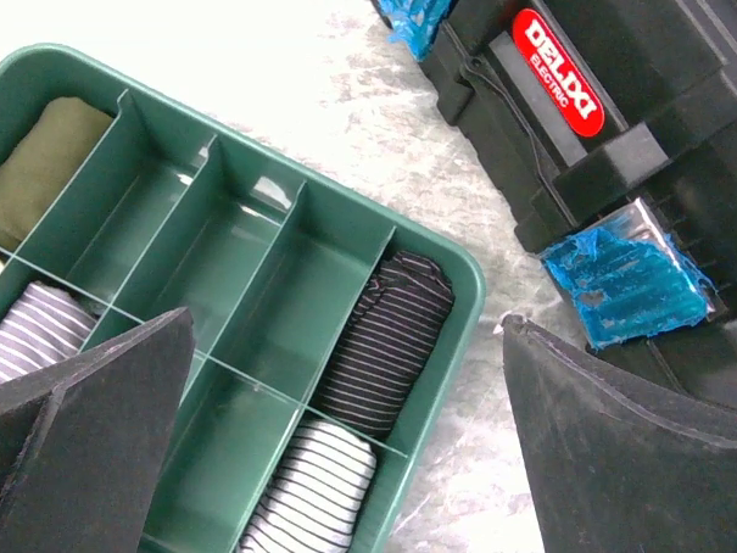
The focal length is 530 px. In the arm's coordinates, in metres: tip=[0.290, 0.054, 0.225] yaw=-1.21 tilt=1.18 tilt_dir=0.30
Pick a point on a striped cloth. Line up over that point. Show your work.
Striped cloth: at (306, 513)
Where the gripper would land: (316, 377)
Gap right in the image ~ -0.003 m
Gap up in the image ~ -0.071 m
Image right, in the arm's axes = (cos(yaw), sin(yaw)) = (cos(-1.21), sin(-1.21)) = (0.353, -0.936)
Image up, in the arm's axes = (-sin(yaw), cos(yaw)) = (0.936, 0.353)
Move = gap right * image right + gap up * image up = -0.003 * (0.353, -0.936) + (-0.071) * (0.936, 0.353) = (-0.068, -0.022) m
Goal = tip + move = (0.290, 0.054) + (-0.068, -0.022) = (0.222, 0.032) m
Length of the move = sqrt((-0.068)**2 + (-0.022)**2) = 0.071 m
Already lined up (within 0.02 m)? 0.071 >= 0.02, so no
